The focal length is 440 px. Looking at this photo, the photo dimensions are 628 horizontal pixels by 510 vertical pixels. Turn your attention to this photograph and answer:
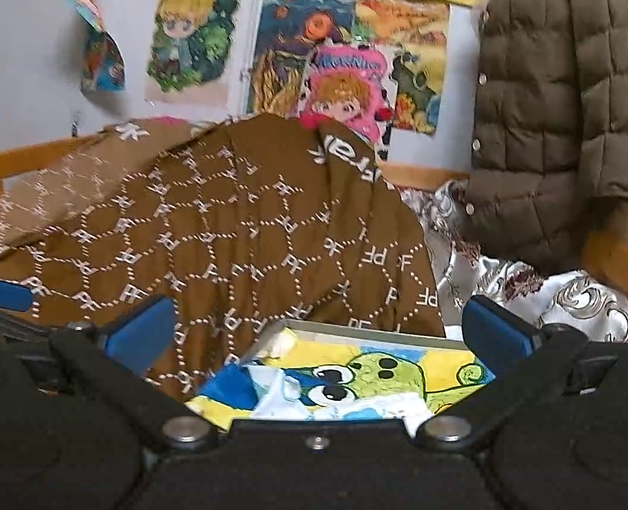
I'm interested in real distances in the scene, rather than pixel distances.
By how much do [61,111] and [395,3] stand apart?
1071mm

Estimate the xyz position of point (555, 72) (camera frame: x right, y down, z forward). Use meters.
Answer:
(0.438, -0.323, 0.658)

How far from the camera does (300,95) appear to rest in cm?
114.6

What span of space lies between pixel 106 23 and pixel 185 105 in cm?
38.7

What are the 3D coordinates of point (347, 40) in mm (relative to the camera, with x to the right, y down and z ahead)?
(89, -589, 1104)

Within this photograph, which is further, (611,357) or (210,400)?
(210,400)

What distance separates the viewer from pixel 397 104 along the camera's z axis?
1.147 metres

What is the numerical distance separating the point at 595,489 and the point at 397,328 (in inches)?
23.93

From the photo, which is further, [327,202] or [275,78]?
[275,78]

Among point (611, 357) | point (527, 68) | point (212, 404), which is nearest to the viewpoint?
point (611, 357)

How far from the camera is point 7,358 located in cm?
7.2

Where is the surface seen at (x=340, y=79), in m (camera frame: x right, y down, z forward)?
(0.069, -0.478, 1.132)

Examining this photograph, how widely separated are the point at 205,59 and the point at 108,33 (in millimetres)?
337

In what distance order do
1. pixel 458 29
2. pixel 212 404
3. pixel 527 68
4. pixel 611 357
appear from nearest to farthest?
1. pixel 611 357
2. pixel 212 404
3. pixel 527 68
4. pixel 458 29

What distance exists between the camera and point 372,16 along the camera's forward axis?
42.75 inches

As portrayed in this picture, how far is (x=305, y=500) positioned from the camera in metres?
0.048

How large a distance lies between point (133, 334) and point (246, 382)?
416mm

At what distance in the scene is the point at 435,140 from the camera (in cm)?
116.9

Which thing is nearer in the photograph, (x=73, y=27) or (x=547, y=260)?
(x=547, y=260)

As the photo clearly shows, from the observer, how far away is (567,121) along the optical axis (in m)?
0.659

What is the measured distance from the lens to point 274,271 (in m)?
0.686

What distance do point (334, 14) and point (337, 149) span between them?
53.8cm

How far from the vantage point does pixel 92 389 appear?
0.234ft
